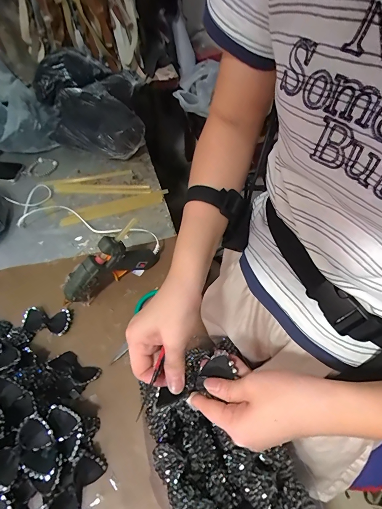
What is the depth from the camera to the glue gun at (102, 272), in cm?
64.3
